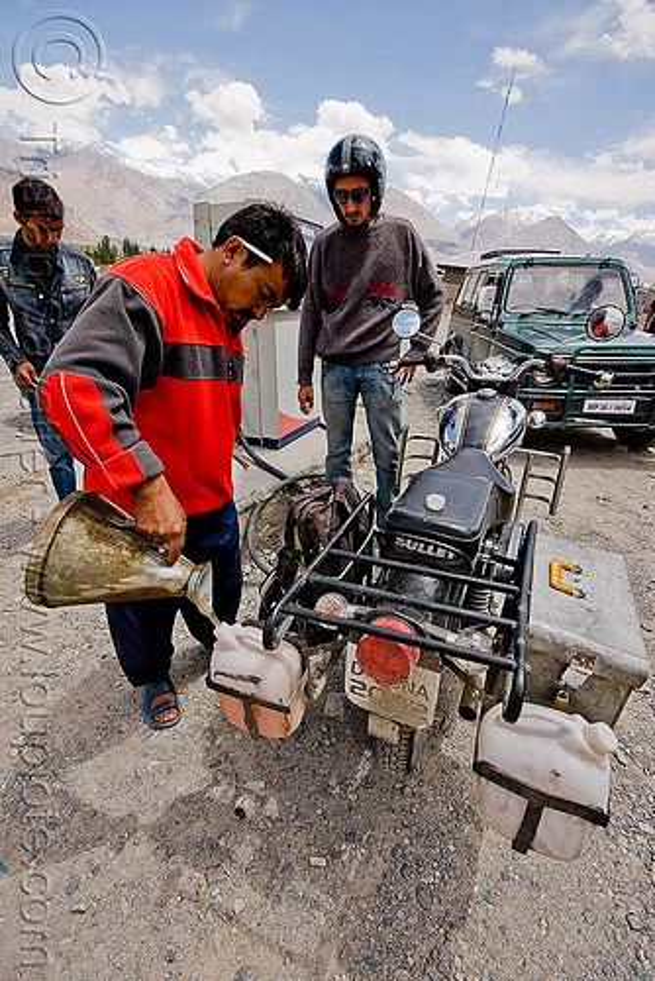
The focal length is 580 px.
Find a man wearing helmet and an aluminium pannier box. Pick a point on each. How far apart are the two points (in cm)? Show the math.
Man wearing helmet: at (361, 314), depth ≈ 232.6 cm
Aluminium pannier box: at (583, 632), depth ≈ 138.8 cm
Gap across the image ≈ 115.2 cm
Depth gap = 232.6 - 138.8 = 93.8 cm
Total distance = √(gap across the image² + depth gap²) = √(115.2² + 93.8²) = 148.6 cm
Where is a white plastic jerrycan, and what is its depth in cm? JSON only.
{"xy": [544, 779], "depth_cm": 100.7}
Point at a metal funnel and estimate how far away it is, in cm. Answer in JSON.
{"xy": [104, 560], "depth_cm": 121.8}
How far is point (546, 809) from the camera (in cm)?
102.5
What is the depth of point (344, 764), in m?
1.704
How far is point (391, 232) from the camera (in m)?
2.268
